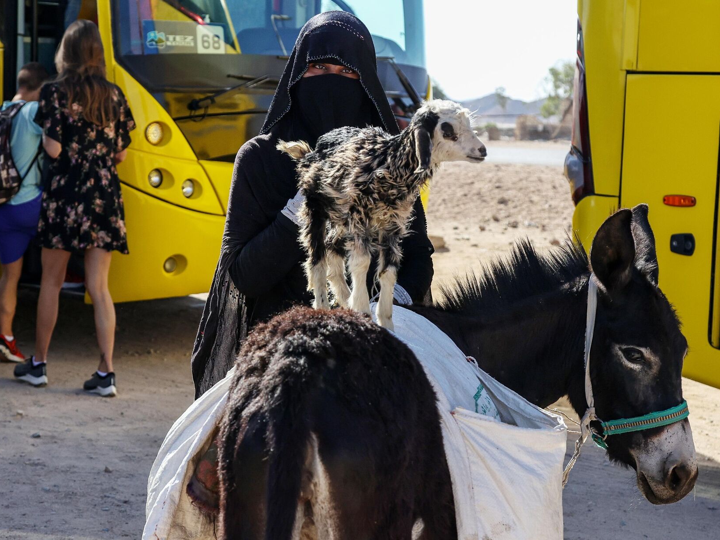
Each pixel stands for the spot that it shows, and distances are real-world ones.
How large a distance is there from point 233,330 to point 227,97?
3.76m

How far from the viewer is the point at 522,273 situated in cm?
268

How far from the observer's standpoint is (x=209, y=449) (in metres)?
2.14

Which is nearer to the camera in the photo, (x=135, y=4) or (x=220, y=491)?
(x=220, y=491)

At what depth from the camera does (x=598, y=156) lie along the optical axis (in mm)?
4737

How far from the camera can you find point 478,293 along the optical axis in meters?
2.68

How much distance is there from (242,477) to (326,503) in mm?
198

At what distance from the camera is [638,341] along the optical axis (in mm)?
2359

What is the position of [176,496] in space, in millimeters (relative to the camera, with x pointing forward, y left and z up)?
(2058, 462, -571)

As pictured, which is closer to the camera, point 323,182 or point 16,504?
point 323,182

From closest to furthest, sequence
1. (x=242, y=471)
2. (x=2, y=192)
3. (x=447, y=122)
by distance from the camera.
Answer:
(x=242, y=471)
(x=447, y=122)
(x=2, y=192)

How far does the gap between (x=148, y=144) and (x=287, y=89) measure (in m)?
3.61

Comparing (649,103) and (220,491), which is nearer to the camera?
(220,491)

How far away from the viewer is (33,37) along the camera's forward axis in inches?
261

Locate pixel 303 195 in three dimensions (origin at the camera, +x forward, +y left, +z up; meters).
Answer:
(2.60, 0.18, 0.24)

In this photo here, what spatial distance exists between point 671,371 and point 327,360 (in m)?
1.09

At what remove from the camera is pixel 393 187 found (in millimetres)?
2356

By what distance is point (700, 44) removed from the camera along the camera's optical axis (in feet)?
14.2

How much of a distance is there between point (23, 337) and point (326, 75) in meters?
5.39

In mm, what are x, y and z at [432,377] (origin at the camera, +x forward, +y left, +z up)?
(2071, -184, -273)

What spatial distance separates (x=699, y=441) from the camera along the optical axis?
551 cm

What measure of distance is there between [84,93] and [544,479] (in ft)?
15.0

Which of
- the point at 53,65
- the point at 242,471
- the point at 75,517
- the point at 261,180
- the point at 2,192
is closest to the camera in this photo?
the point at 242,471
